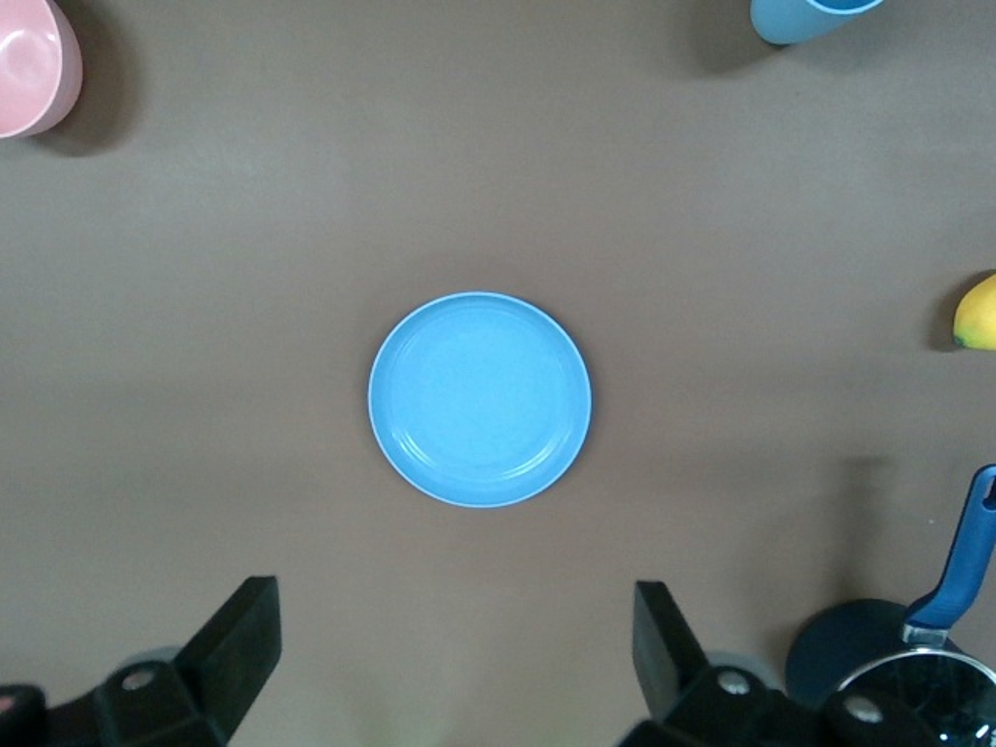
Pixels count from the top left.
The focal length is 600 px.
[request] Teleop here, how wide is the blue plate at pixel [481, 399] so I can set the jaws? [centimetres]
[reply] Roughly 20.2 cm
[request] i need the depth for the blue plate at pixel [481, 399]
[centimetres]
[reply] Roughly 55.6 cm
